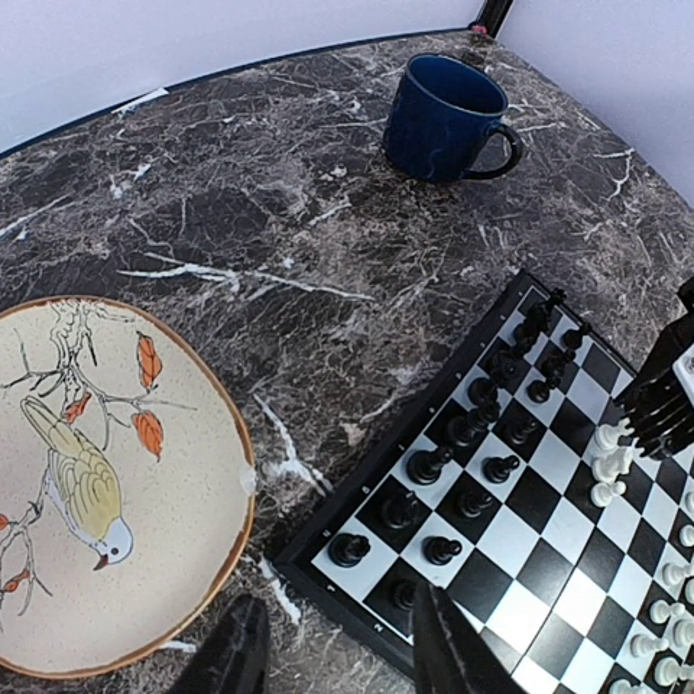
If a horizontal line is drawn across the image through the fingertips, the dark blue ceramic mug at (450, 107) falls above it.
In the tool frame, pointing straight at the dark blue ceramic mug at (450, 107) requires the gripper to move up.
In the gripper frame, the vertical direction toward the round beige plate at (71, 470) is down.
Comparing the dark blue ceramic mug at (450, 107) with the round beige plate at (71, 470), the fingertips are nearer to the round beige plate.
